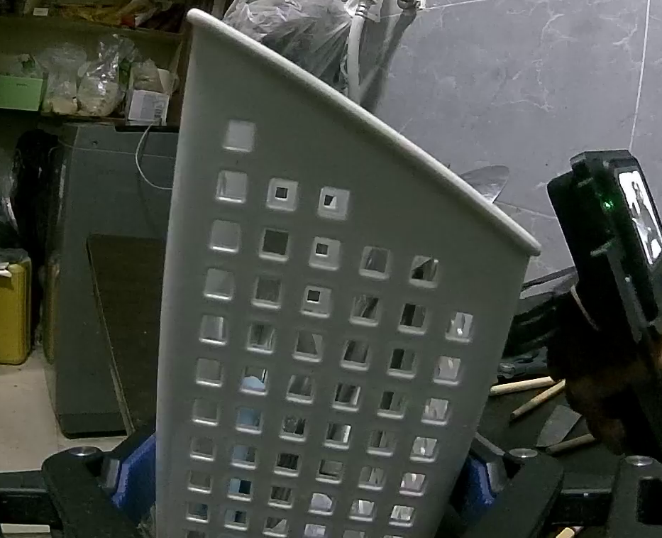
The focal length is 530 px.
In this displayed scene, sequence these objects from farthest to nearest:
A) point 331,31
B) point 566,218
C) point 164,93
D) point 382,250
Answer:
point 164,93, point 331,31, point 566,218, point 382,250

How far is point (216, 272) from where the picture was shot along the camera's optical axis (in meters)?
0.10

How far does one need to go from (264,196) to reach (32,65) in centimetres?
216.0

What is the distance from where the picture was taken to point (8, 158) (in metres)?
1.64

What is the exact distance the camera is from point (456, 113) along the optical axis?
0.77m

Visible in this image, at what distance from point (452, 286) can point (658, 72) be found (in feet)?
1.79

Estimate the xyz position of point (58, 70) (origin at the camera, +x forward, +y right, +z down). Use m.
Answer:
(1.805, -1.065, -0.806)

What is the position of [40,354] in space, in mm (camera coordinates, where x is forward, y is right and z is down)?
(1691, -1046, 298)

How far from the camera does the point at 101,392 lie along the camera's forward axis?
4.372ft

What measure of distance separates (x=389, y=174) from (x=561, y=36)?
0.64 metres

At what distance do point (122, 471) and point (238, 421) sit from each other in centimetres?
2.9

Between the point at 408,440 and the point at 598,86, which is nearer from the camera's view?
the point at 408,440

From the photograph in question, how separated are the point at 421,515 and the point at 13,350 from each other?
1.83m

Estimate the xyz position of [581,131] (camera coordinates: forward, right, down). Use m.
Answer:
(0.573, 0.301, -0.167)

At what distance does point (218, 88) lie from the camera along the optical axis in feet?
0.31

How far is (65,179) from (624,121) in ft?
3.89

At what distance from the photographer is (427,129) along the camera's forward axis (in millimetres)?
828

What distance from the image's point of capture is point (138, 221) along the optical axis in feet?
4.03

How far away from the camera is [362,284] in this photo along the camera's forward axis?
0.353 ft

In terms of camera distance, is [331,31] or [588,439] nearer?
[588,439]

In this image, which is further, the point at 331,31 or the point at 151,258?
the point at 331,31

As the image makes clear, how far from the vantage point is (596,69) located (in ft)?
1.81

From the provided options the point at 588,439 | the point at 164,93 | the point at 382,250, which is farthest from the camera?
the point at 164,93
